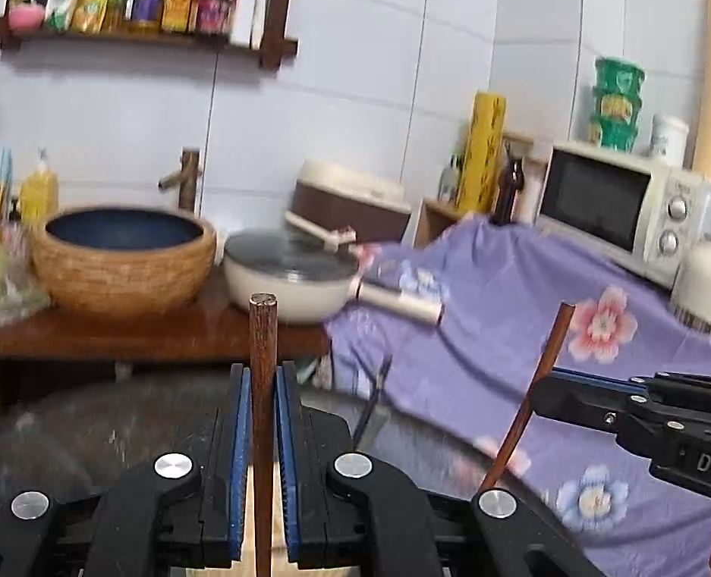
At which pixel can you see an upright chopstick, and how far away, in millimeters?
(263,428), 115 millimetres
